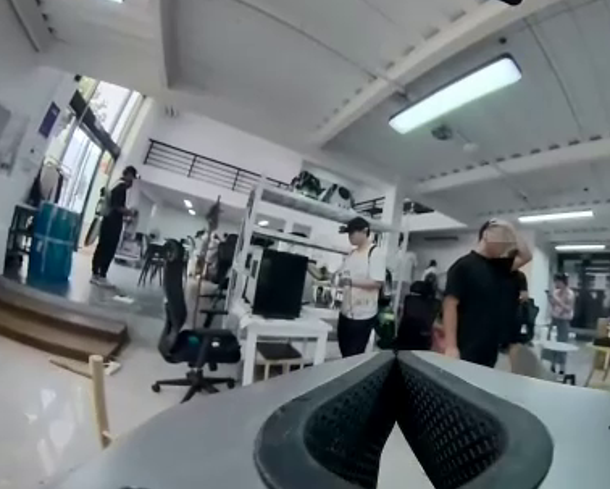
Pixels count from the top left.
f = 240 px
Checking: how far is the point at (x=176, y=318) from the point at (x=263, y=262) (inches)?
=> about 29.1 inches
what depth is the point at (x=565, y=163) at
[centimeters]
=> about 153.7 centimeters
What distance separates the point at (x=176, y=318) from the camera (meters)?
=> about 1.699 meters
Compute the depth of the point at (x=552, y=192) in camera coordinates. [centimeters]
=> about 242.3 centimeters
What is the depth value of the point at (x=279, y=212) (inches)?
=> about 302.6 inches
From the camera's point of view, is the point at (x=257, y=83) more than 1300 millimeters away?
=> yes
